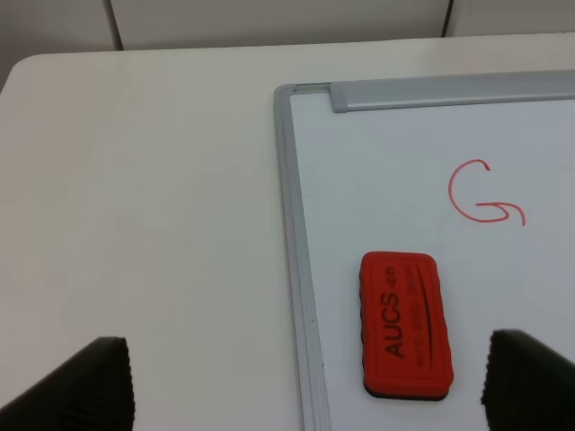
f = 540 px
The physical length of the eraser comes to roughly 109 millimeters.
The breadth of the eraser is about 57 millimeters.
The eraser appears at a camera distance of 375 millimeters.
